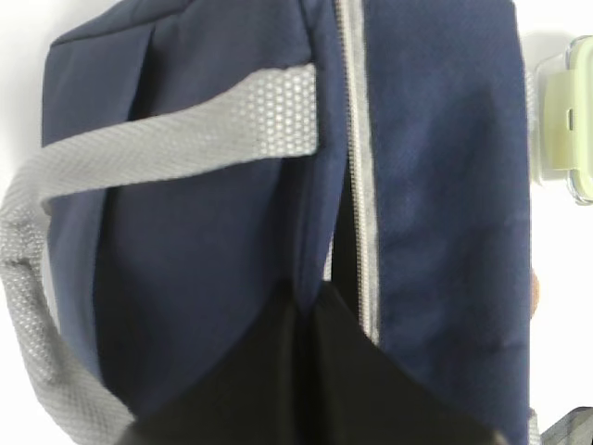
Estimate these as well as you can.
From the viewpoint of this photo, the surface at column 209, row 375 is 7.3 centimetres away.
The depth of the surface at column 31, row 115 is 26.6 centimetres.
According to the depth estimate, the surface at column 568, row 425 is 46.4 centimetres from the camera.
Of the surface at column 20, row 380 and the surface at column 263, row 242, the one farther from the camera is the surface at column 20, row 380.
